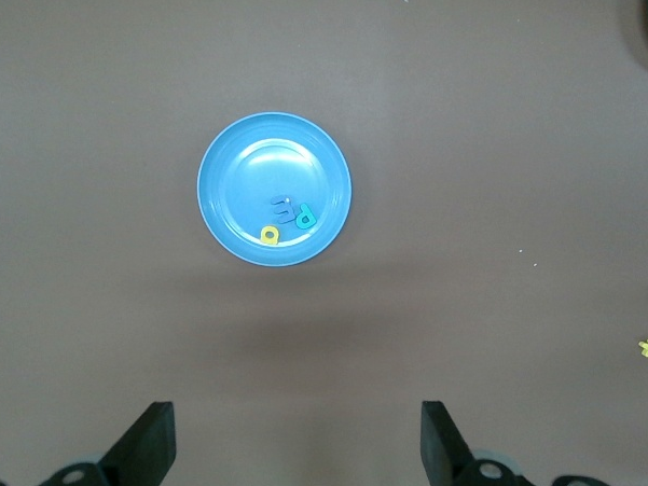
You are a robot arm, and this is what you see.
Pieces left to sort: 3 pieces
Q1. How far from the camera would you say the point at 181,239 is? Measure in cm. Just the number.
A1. 56.9

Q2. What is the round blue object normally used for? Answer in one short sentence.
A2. It is normally used for serving or holding food.

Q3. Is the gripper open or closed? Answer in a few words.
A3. The gripper is open.

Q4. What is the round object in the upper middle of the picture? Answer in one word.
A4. Plate

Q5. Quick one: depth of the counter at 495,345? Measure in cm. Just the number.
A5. 61.2

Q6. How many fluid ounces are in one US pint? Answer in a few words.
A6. 16 fluid ounces

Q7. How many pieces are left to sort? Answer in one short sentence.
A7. There are 3 pieces left to sort.

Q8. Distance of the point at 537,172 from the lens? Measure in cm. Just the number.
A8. 57.5

